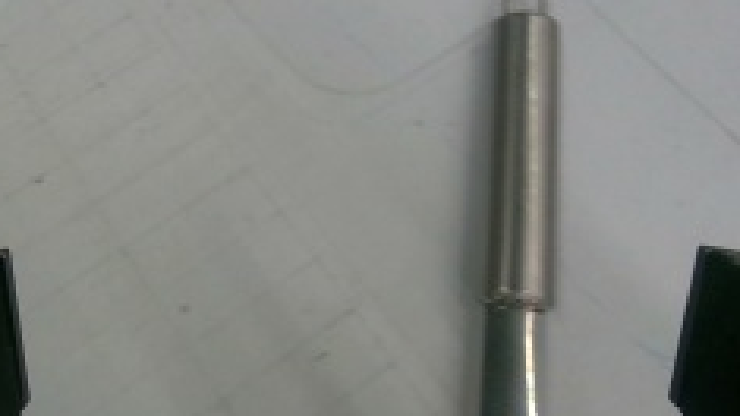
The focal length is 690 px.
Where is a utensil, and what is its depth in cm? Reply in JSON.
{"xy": [521, 152], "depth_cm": 21.1}
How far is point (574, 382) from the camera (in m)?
0.194
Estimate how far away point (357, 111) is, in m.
0.228
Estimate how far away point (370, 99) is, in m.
0.229
